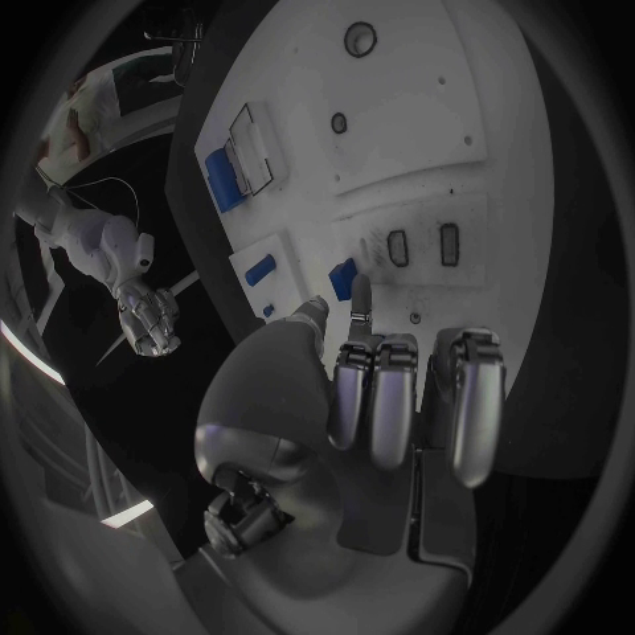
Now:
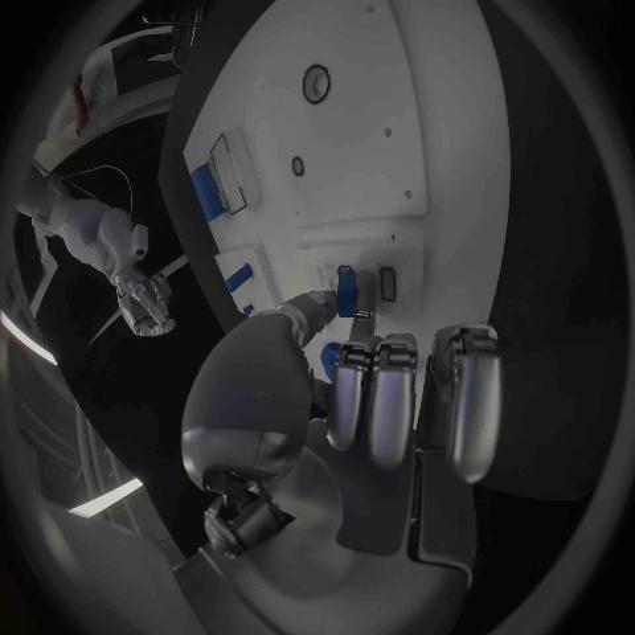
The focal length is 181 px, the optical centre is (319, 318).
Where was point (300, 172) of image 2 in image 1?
[342, 129]
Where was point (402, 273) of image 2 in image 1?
[466, 228]
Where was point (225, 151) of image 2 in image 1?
[248, 122]
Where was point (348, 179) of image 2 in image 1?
[401, 129]
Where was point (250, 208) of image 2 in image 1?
[274, 188]
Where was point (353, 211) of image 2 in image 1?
[408, 163]
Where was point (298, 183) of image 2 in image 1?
[338, 142]
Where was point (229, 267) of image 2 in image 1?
[247, 263]
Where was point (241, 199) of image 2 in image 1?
[267, 173]
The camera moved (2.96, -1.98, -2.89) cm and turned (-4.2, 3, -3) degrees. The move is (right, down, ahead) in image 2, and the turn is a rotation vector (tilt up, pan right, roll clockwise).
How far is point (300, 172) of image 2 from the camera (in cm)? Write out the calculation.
Same point in image 1: (342, 129)
Lens distortion: too large to triangulate
Estimated depth ≈ 11.7 cm
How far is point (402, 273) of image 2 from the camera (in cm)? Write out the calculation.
Same point in image 1: (466, 228)
Lens distortion: too large to triangulate
Estimated depth ≈ 11.1 cm
